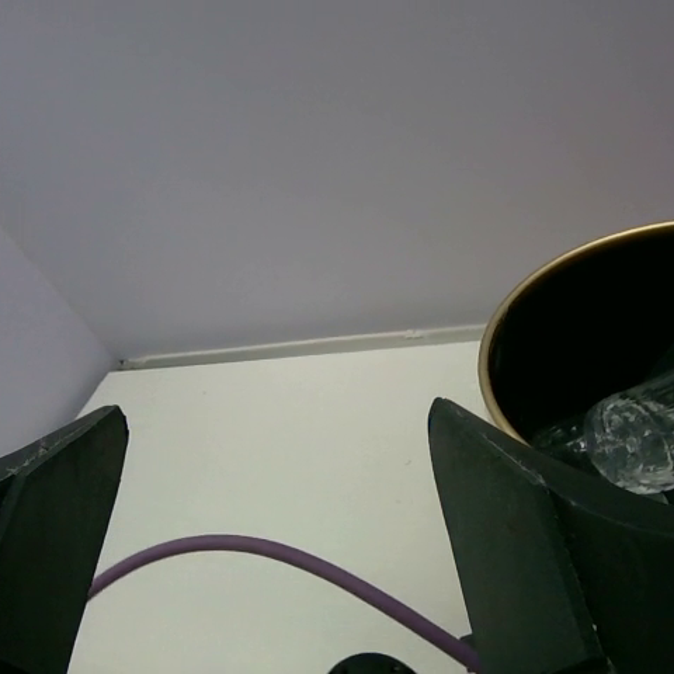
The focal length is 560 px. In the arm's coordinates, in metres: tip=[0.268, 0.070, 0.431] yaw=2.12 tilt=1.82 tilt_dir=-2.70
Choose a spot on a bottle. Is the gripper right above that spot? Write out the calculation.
Bottle: at (669, 431)
Where the gripper would land: below the picture
Gap right in the picture ≈ 0.154 m
Gap up in the picture ≈ 0.121 m
Picture right, in the arm's axes = (cos(yaw), sin(yaw)) = (cos(2.12), sin(2.12)) = (-0.522, 0.853)
Picture up, in the arm's axes = (-sin(yaw), cos(yaw)) = (-0.853, -0.522)
Move = gap right × picture right + gap up × picture up = 0.154 × (-0.522, 0.853) + 0.121 × (-0.853, -0.522) = (-0.184, 0.068) m
New position = tip + move = (0.268, 0.070) + (-0.184, 0.068) = (0.084, 0.138) m
Distance to move = √((-0.184)² + 0.068²) = 0.196 m
Lined up (within 0.02 m)? 0.196 ≥ 0.02, so no
